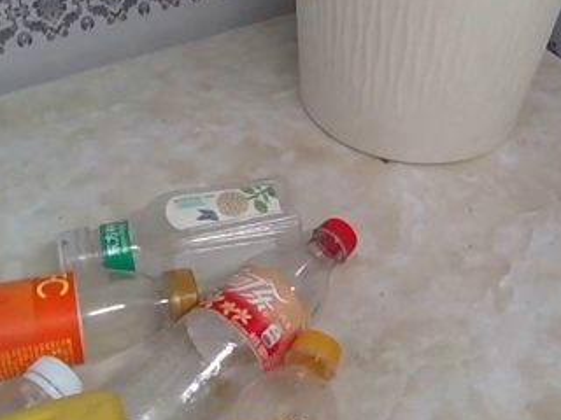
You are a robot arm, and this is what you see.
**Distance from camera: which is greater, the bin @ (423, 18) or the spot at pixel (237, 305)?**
The bin @ (423, 18).

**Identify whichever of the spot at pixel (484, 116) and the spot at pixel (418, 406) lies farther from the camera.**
The spot at pixel (484, 116).

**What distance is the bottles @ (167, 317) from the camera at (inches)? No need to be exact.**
18 in.

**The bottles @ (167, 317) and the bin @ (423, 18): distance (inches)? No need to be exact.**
11 in.

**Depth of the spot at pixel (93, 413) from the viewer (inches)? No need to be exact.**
3 in.

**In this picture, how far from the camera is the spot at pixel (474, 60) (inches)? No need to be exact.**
20 in.

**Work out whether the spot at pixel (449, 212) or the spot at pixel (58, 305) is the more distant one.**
The spot at pixel (449, 212).

